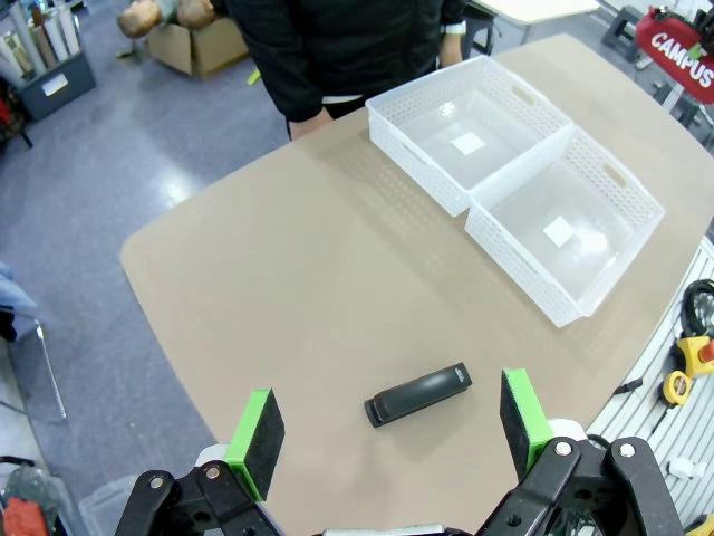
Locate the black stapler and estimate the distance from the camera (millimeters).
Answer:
(420,394), 412 millimeters

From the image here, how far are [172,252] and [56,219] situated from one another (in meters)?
1.700

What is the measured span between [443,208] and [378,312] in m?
0.189

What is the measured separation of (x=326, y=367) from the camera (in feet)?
1.524

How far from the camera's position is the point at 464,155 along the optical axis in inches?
24.59

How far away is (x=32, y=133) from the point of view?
1.911 m

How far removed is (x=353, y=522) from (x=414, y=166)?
469 millimetres

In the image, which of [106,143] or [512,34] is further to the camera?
[512,34]

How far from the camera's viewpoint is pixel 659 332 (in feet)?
2.136

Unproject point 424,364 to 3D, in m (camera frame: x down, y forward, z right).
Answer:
(0.108, 0.472, 0.079)

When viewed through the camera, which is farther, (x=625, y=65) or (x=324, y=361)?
(x=625, y=65)

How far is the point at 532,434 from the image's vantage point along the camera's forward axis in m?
0.099

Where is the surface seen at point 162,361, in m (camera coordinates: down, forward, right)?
(0.321, 1.359, -0.727)

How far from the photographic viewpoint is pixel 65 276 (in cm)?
149.2

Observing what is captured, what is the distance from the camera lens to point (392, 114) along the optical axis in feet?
2.000

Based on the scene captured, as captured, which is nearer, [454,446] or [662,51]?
[454,446]

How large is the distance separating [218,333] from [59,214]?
1.814 m

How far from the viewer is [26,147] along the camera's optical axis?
6.082ft
